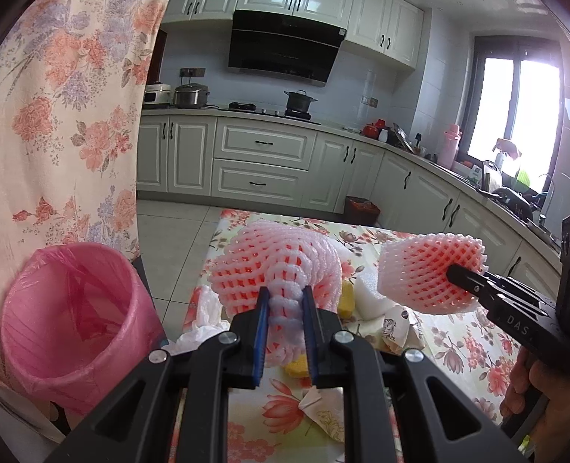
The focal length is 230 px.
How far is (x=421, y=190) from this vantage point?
1228mm

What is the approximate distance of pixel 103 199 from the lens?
1.388 feet

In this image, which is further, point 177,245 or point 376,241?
point 177,245

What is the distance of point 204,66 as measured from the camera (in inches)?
65.26

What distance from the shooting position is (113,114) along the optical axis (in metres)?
0.38

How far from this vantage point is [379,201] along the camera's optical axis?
174.3 centimetres

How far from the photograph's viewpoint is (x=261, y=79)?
177.3 centimetres

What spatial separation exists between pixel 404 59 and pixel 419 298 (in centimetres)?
223.7

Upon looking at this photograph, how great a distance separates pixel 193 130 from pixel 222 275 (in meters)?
1.69

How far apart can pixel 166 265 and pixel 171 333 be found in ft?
1.52

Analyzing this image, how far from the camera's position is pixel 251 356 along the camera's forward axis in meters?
0.07

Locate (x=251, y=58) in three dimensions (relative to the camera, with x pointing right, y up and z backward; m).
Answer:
(-0.289, 1.497, -1.561)

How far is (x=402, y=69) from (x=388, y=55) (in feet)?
1.08

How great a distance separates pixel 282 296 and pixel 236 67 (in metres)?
2.17

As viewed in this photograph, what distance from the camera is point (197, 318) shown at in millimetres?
235

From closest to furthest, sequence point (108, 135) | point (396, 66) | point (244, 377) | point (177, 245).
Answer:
point (244, 377) < point (108, 135) < point (177, 245) < point (396, 66)

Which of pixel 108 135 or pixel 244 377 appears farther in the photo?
pixel 108 135

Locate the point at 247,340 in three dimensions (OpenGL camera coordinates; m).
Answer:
(-0.014, -0.040, -0.078)

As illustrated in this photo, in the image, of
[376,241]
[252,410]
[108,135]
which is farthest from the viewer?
[376,241]

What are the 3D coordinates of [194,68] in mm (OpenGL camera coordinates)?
(-855, 1542, -1657)

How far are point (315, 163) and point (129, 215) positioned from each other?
55.94 inches

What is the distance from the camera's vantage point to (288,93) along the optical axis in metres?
1.65

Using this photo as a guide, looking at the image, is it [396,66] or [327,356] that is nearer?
[327,356]
